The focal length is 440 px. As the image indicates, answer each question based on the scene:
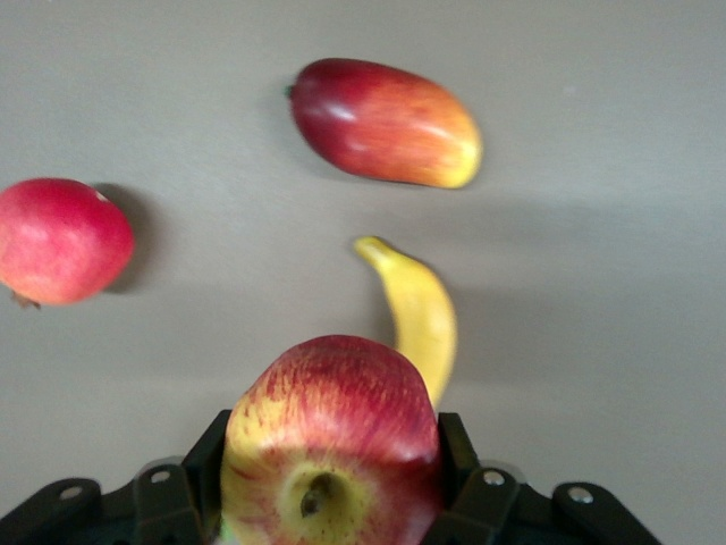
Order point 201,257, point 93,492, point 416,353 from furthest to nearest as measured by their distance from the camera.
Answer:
point 201,257, point 416,353, point 93,492

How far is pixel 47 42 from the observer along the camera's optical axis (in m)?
0.292

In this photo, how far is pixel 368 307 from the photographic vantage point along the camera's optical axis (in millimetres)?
323

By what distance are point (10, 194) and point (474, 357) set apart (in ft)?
1.029

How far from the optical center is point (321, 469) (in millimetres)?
122

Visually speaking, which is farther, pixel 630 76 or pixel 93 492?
pixel 630 76

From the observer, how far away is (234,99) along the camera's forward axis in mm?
299

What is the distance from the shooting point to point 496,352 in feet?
1.077

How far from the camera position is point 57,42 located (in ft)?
0.957

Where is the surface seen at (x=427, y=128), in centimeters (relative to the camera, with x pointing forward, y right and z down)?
(25.1, 3.5, -8.5)

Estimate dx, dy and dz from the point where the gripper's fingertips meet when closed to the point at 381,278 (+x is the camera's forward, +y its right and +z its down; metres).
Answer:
(0.155, 0.021, -0.061)

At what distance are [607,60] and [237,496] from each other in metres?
0.334

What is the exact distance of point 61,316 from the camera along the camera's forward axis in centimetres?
32.4

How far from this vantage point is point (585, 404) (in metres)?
0.335

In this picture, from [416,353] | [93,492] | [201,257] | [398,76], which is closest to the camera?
[93,492]

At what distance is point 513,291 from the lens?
0.320 metres

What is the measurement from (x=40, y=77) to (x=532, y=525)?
1.236 ft

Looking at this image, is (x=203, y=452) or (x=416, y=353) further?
(x=416, y=353)

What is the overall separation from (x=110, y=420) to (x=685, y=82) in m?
0.483

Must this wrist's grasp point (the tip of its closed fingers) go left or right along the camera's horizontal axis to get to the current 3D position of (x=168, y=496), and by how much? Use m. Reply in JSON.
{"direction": "left", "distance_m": 0.036}

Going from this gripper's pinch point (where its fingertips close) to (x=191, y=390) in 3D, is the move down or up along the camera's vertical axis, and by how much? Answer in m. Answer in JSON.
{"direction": "down", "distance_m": 0.024}

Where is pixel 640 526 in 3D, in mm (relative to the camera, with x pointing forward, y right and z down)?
(93, 59, 53)

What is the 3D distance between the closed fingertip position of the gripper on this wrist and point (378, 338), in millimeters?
165

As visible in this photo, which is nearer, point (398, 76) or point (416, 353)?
point (398, 76)

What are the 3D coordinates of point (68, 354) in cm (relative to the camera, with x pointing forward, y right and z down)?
(32.9, -22.5, 5.8)

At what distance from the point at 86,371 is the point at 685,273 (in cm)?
45.2

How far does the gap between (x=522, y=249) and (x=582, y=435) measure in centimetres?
15.6
